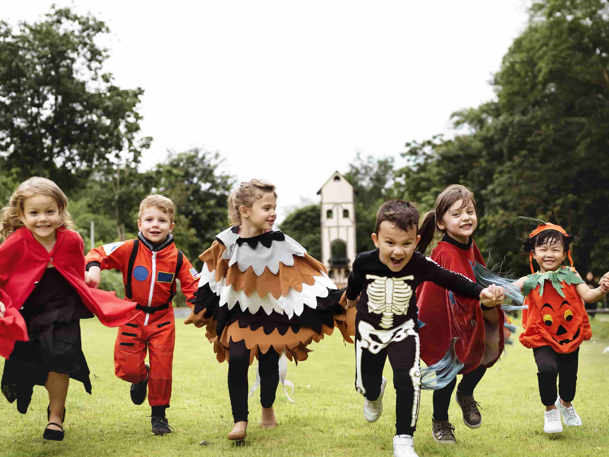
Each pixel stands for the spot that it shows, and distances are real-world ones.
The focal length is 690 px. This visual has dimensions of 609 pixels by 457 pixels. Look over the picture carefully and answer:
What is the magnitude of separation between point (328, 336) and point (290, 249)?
441 inches

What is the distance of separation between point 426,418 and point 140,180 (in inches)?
1110

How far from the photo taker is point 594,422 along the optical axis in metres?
5.51

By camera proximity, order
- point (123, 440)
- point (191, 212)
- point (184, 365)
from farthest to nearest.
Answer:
point (191, 212) → point (184, 365) → point (123, 440)

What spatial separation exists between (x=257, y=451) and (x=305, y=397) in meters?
2.46

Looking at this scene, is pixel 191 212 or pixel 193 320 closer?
pixel 193 320

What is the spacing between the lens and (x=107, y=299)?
16.7ft

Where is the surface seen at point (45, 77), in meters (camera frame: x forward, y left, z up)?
(28.08, 10.03, 5.82)

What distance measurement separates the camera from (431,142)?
36.6 m

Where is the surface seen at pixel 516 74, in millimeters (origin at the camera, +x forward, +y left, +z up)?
(26128, -8080, 5846)

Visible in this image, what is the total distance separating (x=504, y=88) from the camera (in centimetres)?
2712

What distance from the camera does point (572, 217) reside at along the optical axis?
2711cm

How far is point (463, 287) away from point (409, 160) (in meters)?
33.7

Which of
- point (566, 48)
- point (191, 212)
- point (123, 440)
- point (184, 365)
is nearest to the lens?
point (123, 440)

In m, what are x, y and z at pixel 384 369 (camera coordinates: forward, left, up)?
(9.59, -1.13, -1.98)

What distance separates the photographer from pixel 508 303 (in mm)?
5361

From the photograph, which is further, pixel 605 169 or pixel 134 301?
pixel 605 169

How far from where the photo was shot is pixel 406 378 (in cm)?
443

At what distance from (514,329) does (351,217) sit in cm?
3479

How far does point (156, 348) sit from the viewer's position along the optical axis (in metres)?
5.32

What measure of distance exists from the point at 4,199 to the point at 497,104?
23.1 m

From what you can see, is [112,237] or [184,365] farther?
[112,237]

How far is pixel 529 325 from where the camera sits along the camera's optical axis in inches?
211
